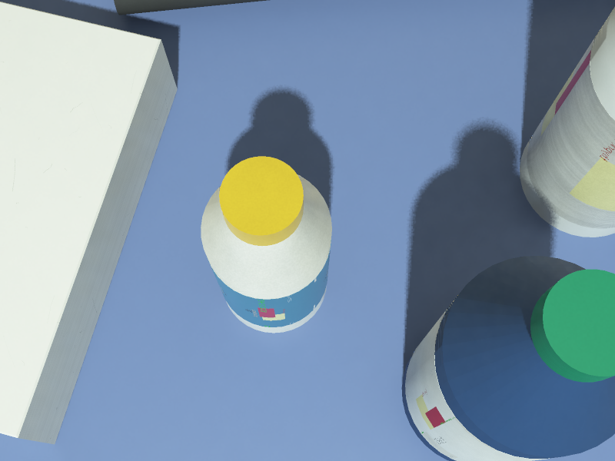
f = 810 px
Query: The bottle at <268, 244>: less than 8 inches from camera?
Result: no
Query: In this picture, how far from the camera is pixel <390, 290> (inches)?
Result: about 16.1 inches
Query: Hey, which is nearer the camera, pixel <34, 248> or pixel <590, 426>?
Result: pixel <590, 426>
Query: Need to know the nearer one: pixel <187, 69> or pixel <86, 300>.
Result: pixel <86, 300>
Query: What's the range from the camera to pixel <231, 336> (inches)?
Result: about 15.8 inches
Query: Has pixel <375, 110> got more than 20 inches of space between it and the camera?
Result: no
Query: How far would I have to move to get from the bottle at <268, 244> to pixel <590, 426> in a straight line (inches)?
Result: about 4.9 inches
